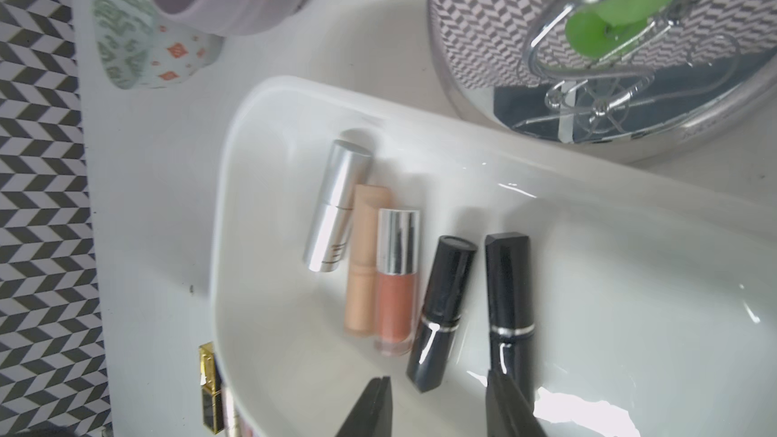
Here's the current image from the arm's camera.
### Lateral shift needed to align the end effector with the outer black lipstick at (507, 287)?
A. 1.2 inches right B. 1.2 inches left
A

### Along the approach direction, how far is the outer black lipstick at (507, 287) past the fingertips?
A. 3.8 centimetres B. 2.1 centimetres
A

